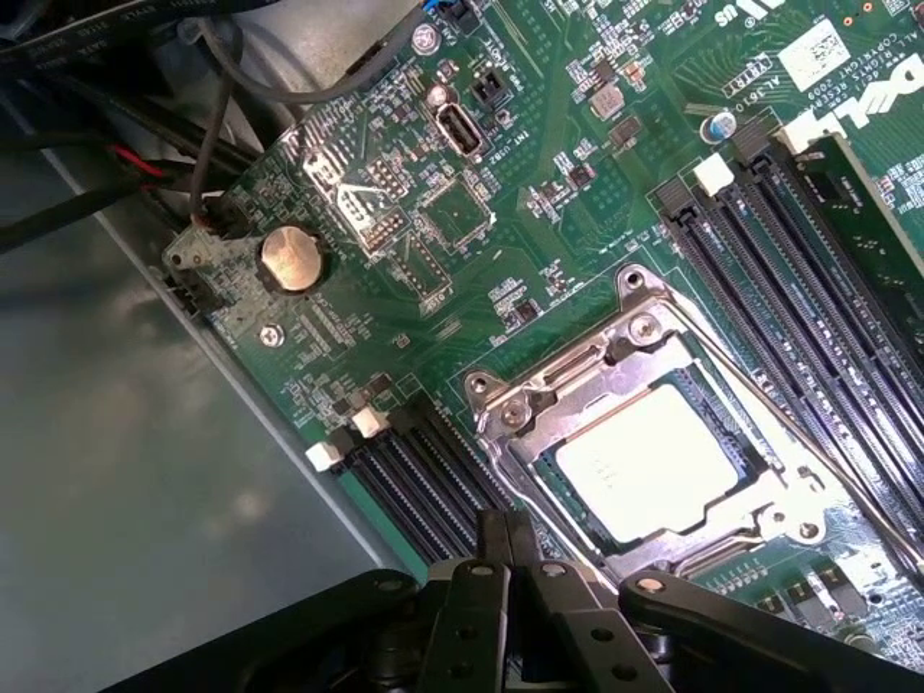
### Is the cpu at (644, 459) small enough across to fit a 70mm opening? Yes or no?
Yes.

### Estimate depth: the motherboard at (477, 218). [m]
Roughly 0.167m.

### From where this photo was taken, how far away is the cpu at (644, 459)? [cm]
Roughly 16.8cm.

